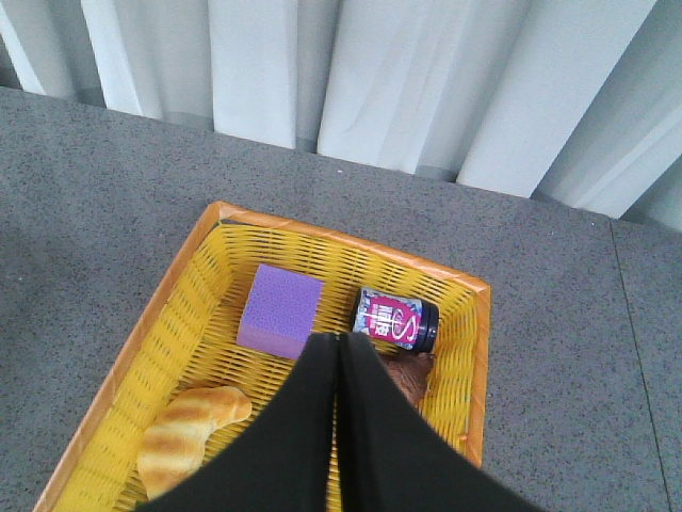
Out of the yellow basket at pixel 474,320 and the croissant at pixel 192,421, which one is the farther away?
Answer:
yellow basket
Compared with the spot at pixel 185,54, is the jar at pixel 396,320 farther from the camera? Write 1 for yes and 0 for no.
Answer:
0
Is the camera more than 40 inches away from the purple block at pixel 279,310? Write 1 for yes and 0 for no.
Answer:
0
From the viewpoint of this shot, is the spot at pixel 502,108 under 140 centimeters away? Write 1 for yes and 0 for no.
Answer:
1
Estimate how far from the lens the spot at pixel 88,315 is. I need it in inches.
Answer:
19.3
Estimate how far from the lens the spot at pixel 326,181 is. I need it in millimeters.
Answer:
629
